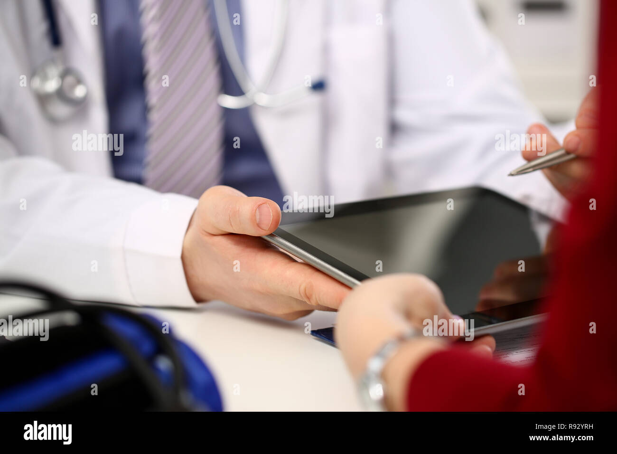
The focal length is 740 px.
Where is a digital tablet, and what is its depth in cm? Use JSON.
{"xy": [425, 246], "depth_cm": 53.3}
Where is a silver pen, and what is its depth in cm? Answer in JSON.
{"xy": [543, 162], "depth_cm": 56.9}
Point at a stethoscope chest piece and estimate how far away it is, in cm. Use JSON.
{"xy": [59, 89], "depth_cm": 72.4}
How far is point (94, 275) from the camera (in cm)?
58.2
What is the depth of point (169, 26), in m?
0.721
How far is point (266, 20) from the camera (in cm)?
80.9
